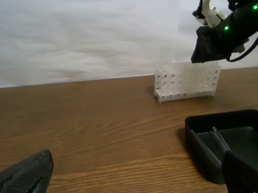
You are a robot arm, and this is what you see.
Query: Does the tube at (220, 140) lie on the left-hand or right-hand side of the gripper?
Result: Right.
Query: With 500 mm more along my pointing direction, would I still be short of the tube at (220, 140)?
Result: No.
